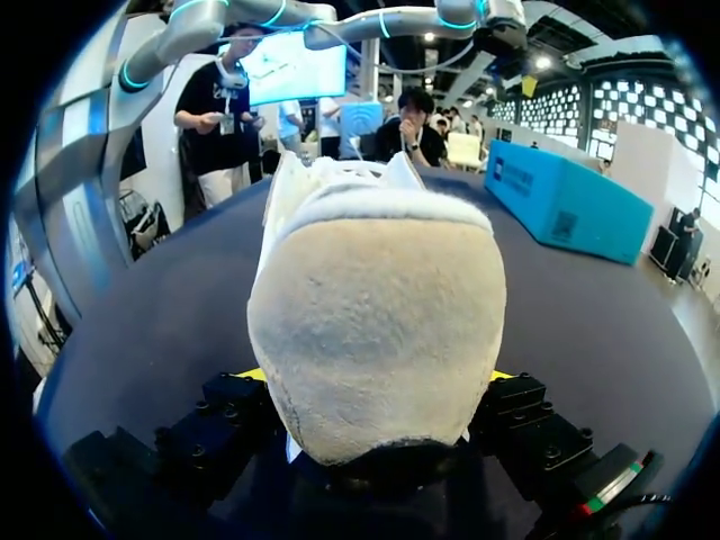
**Question:** Order point x=192, y=199 and point x=468, y=128 by distance to the camera: which is closest?
**Answer:** point x=192, y=199

**Question:** Report the depth value at point x=333, y=126.
**Answer:** 8.8 ft

**Question:** How far would I have to move to get from point x=214, y=109 to point x=194, y=281 in a straight line?
**Answer:** 4.1 ft

**Question:** How much larger is the depth of point x=300, y=80 than that of point x=214, y=109?
**Answer:** 1.6 ft

**Question:** If you measured straight from point x=468, y=128 to point x=333, y=126 with a ruler, what would you get?
**Answer:** 9.4 ft

**Question:** What depth does the camera see point x=194, y=281 at?
**Answer:** 0.7 ft

